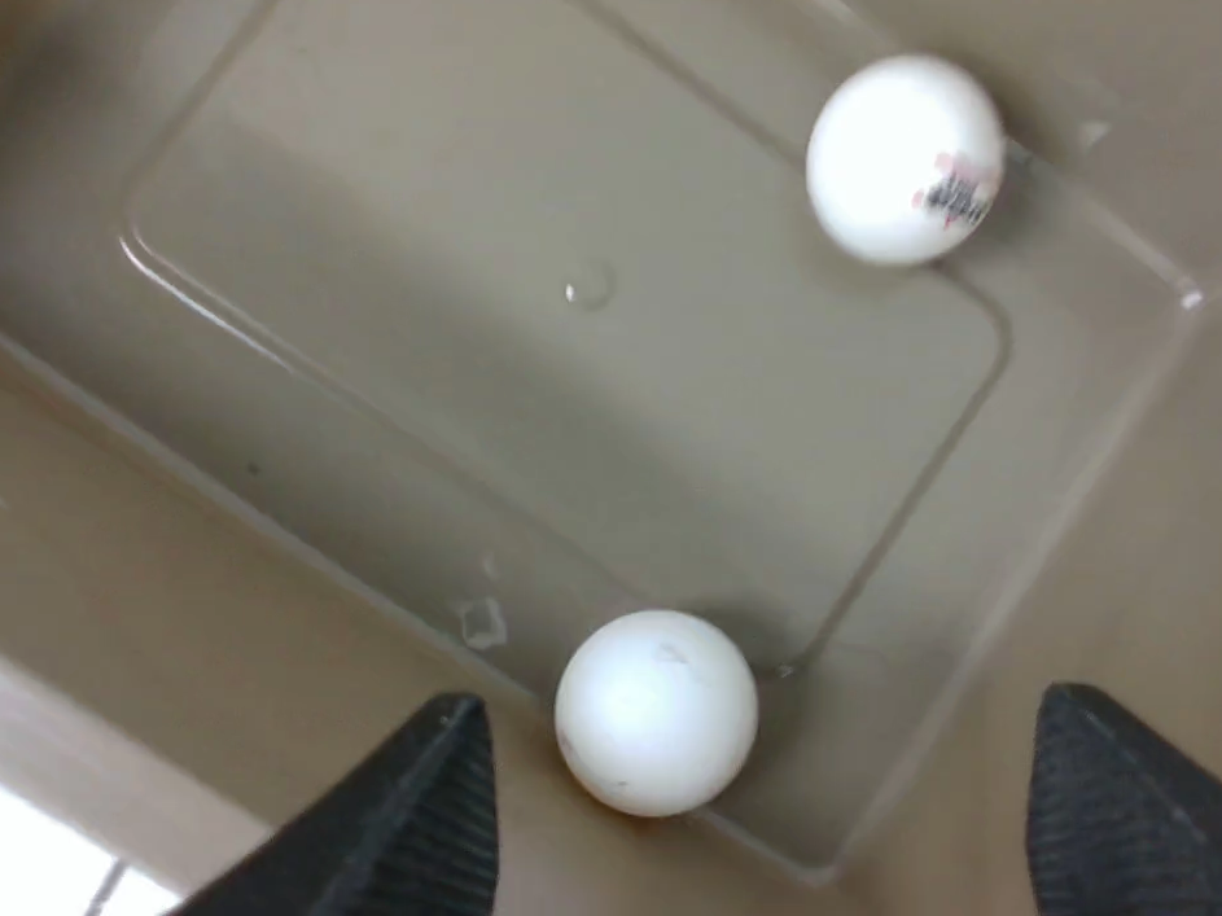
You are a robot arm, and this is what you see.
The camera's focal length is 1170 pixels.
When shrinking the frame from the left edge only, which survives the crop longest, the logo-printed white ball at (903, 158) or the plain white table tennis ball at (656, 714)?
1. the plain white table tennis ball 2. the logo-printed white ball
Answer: 2
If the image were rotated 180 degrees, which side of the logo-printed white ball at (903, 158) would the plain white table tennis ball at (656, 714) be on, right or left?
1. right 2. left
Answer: 1
